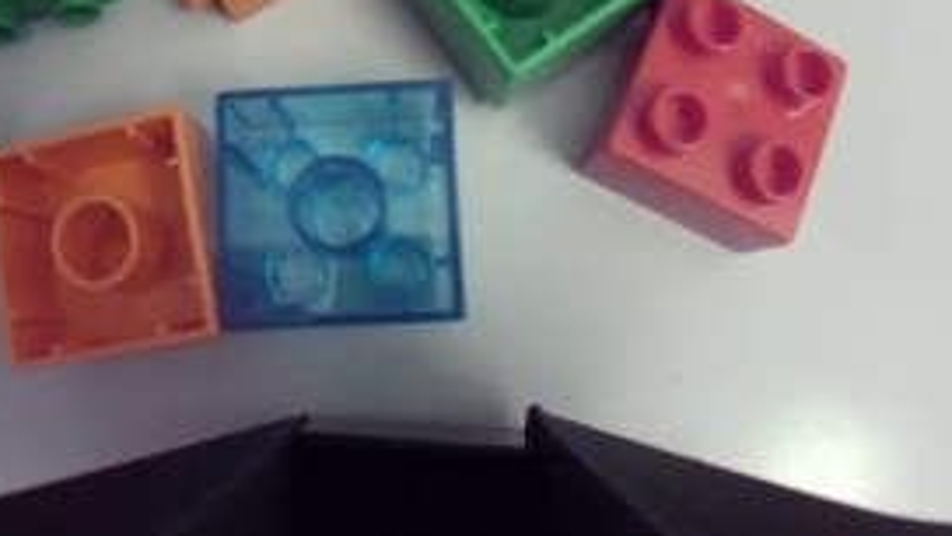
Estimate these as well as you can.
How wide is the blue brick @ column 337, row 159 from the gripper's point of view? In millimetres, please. 31 millimetres.
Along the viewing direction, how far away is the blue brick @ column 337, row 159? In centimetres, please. 10.4 centimetres.
